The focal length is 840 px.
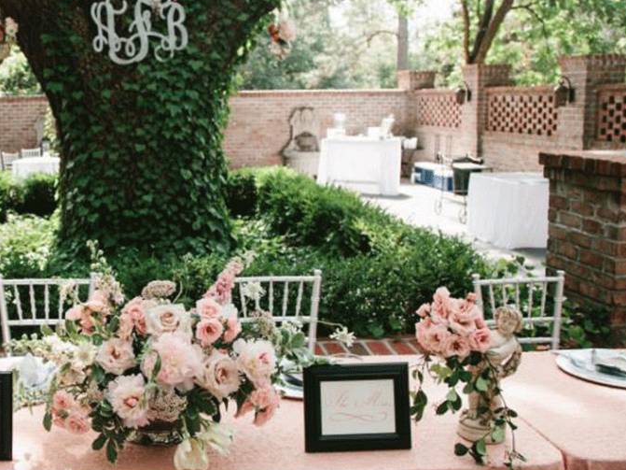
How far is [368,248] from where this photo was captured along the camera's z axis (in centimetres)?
674

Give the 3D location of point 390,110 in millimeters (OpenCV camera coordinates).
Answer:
(1714, -2746, 18596)

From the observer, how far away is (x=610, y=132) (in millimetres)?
11990

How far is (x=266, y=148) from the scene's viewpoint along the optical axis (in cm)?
1777

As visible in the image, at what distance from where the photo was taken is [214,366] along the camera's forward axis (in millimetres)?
1751

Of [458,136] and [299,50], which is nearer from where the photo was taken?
[458,136]

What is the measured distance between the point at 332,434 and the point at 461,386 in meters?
0.58

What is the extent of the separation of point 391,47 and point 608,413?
35.6 m

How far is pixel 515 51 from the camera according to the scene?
22568 mm

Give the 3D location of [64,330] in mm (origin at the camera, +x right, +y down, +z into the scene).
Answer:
(-576, 221, 1938)

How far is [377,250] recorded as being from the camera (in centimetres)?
622

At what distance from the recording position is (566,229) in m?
4.13

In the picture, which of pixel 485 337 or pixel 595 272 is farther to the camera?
pixel 595 272

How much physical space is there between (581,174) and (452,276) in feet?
4.07

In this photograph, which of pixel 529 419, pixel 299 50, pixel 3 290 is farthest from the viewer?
pixel 299 50

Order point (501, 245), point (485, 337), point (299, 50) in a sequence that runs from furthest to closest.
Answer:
point (299, 50) > point (501, 245) > point (485, 337)

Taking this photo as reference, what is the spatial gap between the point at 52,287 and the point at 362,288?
5.98ft

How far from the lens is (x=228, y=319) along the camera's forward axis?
1820mm

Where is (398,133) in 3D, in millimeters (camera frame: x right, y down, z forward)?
(1907, -2260, 18673)

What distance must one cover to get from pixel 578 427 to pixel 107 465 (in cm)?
116

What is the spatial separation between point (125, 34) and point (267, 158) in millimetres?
11406

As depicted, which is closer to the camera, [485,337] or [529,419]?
[485,337]

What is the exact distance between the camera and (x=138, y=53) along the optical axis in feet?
20.8
